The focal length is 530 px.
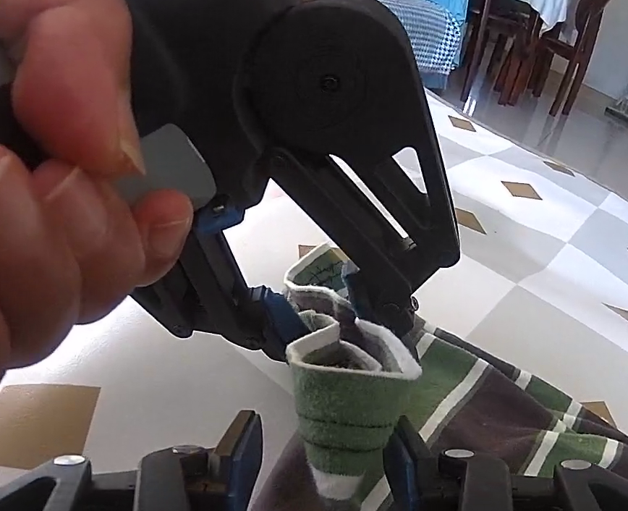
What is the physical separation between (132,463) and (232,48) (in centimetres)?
13.6

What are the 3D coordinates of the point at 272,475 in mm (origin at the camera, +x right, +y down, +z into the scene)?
(-15, 76, 176)

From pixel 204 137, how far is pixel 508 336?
21.8 cm

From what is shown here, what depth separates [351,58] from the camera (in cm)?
13.1

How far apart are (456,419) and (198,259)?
12.8cm

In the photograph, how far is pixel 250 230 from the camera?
1.065 feet

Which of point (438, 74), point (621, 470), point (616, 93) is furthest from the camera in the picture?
point (616, 93)

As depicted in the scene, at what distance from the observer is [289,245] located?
1.050ft

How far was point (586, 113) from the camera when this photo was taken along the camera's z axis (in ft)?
11.201

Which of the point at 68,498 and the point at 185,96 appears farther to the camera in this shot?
the point at 185,96

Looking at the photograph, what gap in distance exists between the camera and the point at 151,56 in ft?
0.383

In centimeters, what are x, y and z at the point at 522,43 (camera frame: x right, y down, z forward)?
(101.8, -106.5, 238.4)

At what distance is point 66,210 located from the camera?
77 millimetres

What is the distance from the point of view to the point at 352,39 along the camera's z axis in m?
0.128

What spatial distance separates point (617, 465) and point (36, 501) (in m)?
0.226

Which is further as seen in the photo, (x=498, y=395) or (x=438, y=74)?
(x=438, y=74)

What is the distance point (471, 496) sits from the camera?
76 millimetres

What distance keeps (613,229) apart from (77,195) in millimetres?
622

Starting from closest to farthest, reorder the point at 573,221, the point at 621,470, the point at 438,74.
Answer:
the point at 621,470
the point at 573,221
the point at 438,74

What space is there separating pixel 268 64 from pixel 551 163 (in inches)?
28.13

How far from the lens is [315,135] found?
0.145 meters

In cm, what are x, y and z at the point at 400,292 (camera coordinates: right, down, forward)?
(2.9, 1.2, 17.9)

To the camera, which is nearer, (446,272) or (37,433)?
(37,433)
